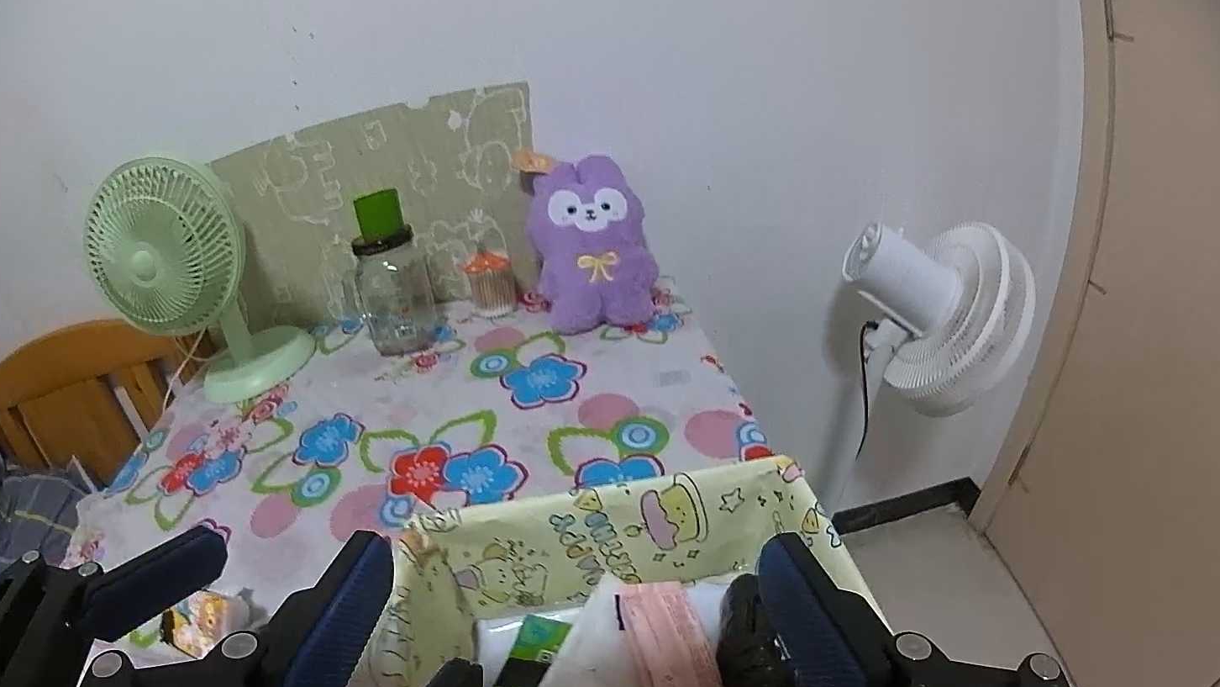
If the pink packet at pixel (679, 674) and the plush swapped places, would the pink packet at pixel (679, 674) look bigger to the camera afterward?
No
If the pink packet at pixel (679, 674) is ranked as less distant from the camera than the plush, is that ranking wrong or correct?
Correct
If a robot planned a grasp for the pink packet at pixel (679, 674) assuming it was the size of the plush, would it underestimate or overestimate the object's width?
Overestimate
